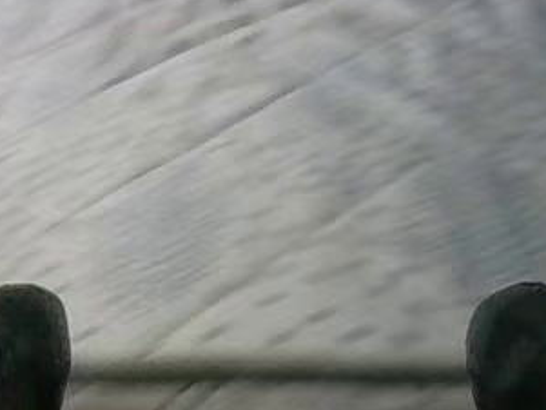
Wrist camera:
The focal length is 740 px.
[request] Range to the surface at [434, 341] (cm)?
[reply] ~26.3 cm.
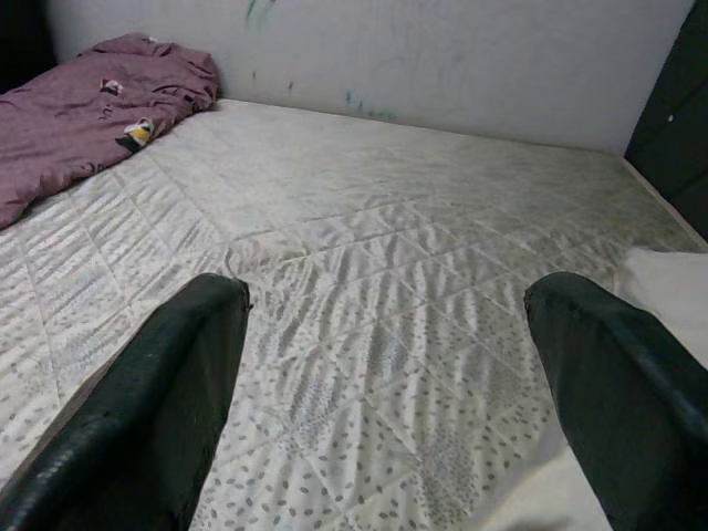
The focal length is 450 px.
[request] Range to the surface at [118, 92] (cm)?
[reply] ~116.9 cm.
